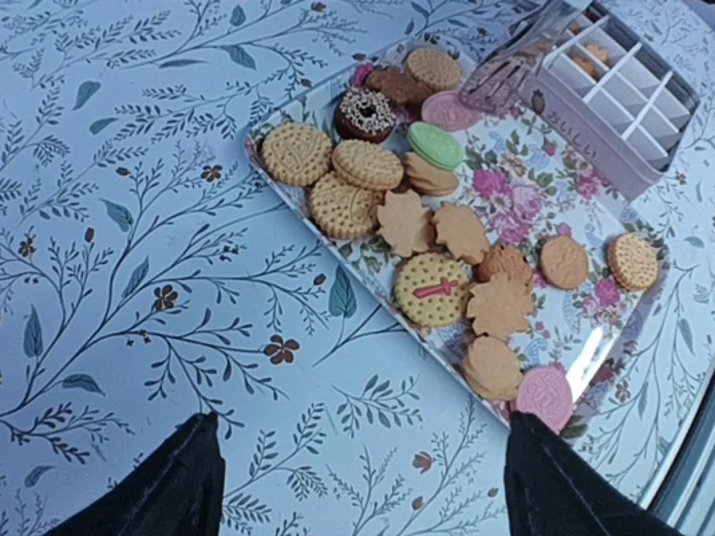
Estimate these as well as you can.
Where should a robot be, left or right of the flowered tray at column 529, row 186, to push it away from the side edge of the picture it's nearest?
right
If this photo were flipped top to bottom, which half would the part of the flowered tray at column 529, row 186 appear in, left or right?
right
